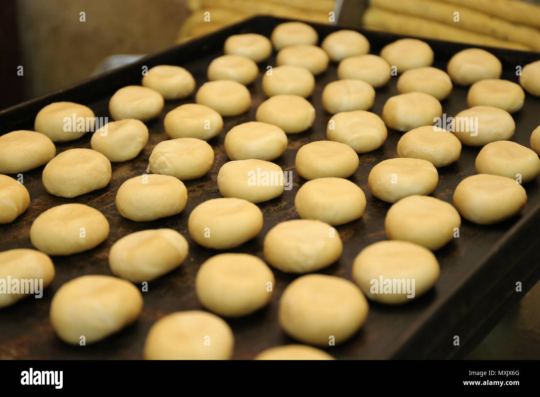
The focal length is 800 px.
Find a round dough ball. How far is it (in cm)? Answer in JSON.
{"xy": [94, 308], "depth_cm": 51.6}
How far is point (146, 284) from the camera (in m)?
0.57
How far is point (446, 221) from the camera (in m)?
0.58
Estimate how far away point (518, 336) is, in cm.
65.8
